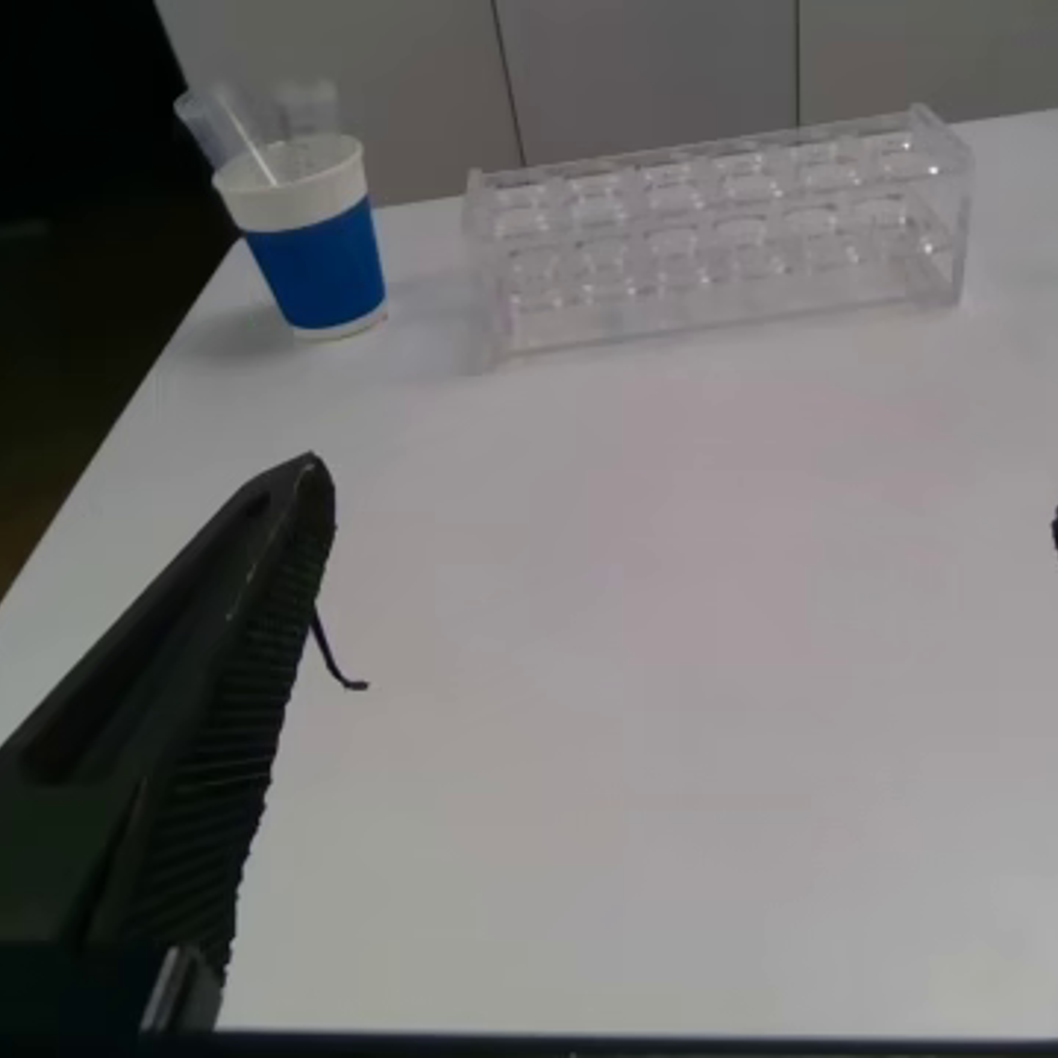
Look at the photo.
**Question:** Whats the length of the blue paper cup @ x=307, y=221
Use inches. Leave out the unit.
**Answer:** 4.0

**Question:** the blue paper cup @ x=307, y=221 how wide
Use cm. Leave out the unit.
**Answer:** 6.3

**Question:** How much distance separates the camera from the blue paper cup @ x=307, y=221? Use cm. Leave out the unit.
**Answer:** 48.1

